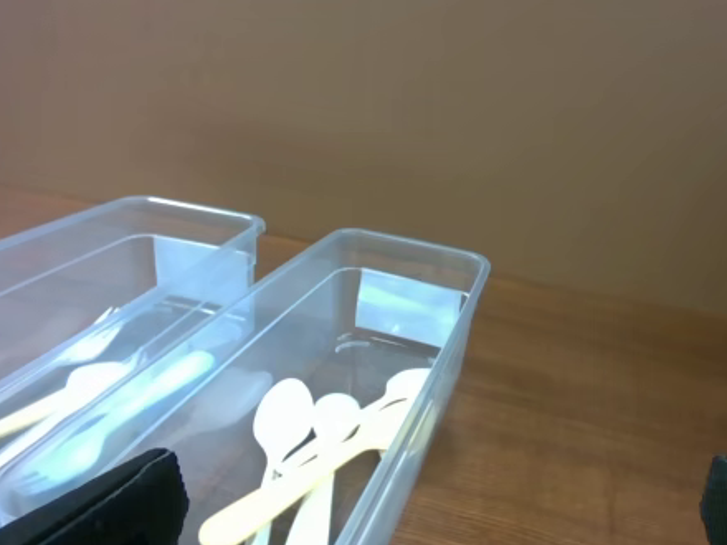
Prompt: How long is a straight line from the fingertips to the spoon at (x=336, y=423)? A rough figure will do.
Response: 272 millimeters

